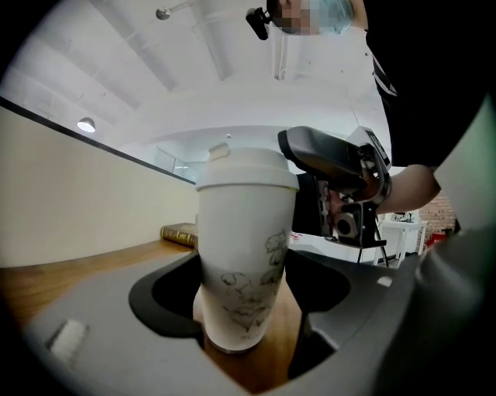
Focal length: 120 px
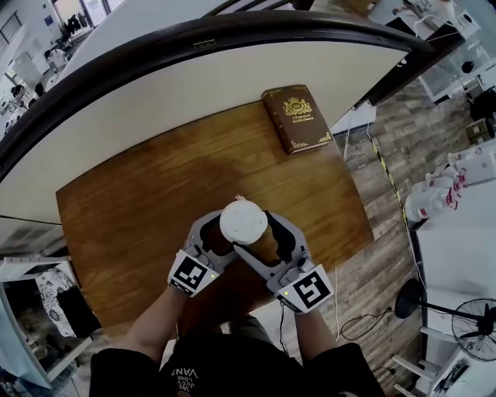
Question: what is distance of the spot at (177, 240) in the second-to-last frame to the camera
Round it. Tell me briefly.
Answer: Estimated at 37 cm.

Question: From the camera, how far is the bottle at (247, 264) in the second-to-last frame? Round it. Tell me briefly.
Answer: Depth: 6 cm.

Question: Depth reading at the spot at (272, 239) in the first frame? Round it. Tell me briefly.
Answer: It's 7 cm away.

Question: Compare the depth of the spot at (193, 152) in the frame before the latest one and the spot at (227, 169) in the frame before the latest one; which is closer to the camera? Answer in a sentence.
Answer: That would be the spot at (227, 169) in the frame before the latest one.

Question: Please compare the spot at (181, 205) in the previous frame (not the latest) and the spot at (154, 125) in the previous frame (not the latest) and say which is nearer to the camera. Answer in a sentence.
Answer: The spot at (181, 205) in the previous frame (not the latest) is nearer the lens.

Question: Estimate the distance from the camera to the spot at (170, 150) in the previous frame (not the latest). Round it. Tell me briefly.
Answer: About 320 cm from the camera.

